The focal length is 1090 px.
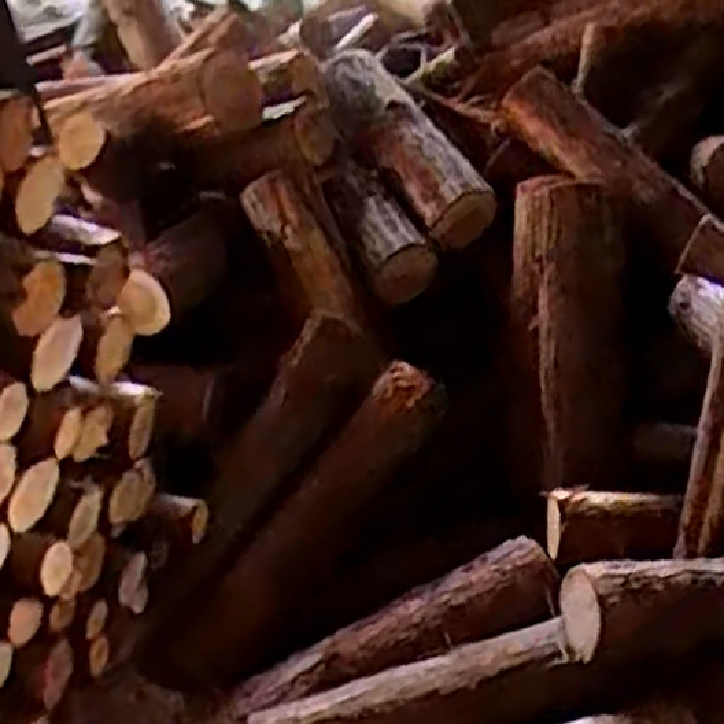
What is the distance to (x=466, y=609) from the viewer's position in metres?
1.42

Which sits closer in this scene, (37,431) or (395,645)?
(37,431)

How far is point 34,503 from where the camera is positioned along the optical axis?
118.1 cm

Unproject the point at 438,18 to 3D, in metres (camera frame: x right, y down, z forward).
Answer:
(0.155, -0.698, 2.220)

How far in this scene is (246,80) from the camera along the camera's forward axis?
75.69 inches

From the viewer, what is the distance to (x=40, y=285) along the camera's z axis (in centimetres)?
109.2

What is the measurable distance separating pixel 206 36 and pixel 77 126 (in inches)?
18.13

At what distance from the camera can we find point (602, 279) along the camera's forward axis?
158.2 cm

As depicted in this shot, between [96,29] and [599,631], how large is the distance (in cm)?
193.2

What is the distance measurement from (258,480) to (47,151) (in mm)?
711

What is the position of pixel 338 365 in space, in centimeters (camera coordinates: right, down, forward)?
(-3.6, 0.5, 165.5)

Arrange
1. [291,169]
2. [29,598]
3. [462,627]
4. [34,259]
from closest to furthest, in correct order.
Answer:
[34,259], [29,598], [462,627], [291,169]

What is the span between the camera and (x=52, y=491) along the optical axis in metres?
1.20

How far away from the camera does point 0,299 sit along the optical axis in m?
1.06

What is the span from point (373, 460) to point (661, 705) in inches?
23.36

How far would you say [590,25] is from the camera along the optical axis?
6.435 feet

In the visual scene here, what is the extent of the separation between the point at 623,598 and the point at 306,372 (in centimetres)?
60.4

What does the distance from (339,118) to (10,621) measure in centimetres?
98.4

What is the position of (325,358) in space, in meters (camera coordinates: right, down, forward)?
(-0.054, -0.005, 1.635)

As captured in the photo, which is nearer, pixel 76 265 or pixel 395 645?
pixel 76 265

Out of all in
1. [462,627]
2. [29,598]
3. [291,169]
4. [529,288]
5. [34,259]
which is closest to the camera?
[34,259]

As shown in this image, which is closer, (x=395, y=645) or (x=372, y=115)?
(x=395, y=645)

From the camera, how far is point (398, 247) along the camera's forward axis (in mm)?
1755
